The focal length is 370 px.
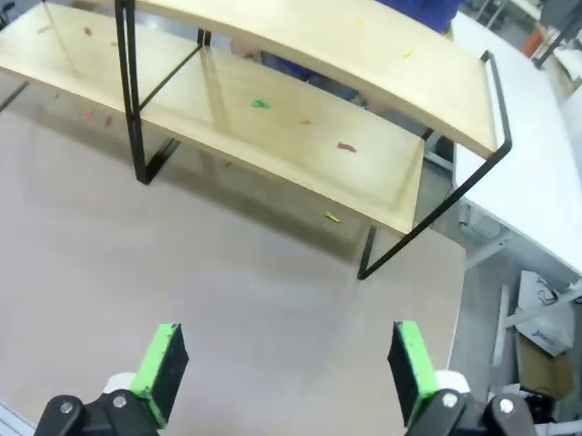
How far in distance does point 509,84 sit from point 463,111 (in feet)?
3.65

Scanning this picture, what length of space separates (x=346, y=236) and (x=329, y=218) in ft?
0.14

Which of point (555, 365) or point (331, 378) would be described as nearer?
point (331, 378)

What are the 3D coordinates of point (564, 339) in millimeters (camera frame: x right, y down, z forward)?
(1477, 633, 1493)

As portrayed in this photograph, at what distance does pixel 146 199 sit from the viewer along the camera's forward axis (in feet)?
1.87

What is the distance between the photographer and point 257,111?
1.647ft

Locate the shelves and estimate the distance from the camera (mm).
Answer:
(363, 52), 333 mm

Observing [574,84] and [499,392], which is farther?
[574,84]

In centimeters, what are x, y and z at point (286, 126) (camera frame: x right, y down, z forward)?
(-0.6, -12.8, 50.2)

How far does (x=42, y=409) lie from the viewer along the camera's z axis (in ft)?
1.24

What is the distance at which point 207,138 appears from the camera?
0.46 meters

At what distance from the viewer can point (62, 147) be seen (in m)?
0.57

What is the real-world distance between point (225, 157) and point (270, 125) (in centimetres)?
8.3

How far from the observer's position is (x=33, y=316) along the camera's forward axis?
0.43 m

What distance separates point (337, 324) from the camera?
1.808ft

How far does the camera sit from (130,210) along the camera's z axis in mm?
556

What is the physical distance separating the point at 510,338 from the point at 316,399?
143.8 cm

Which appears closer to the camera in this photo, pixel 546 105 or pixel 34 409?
pixel 34 409
